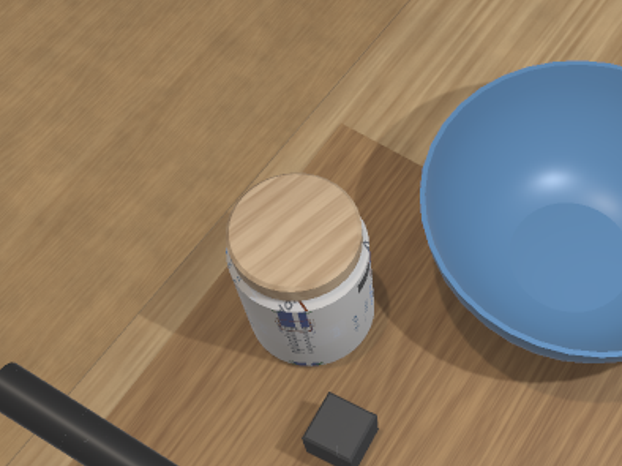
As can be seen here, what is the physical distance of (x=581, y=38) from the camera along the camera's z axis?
652mm

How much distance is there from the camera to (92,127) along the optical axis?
1.573 m

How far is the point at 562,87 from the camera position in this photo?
1.838ft

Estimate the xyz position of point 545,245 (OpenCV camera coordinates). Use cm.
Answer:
(14.8, 0.7, 56.8)

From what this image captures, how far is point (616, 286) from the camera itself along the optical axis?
0.550 m

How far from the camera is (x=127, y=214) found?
58.54 inches

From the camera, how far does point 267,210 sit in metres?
0.482

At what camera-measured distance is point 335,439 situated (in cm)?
49.4

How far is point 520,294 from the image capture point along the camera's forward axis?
0.552 m
